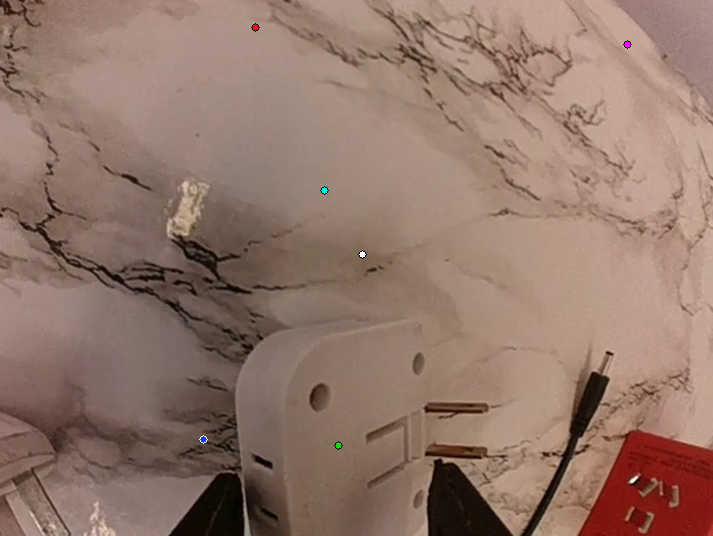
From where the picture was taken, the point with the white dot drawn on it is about 13.0 cm away.
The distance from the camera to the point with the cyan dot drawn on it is 12.6 cm.
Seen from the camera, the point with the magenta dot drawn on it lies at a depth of 19.2 cm.
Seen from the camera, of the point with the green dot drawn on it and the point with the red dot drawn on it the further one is the point with the red dot drawn on it.
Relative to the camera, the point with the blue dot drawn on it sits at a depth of 11.1 cm.
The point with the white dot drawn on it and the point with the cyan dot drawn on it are 2.1 cm apart.
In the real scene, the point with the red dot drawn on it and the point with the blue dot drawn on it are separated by 11.7 cm, point to point.
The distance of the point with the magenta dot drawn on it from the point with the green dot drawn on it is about 23.4 cm.
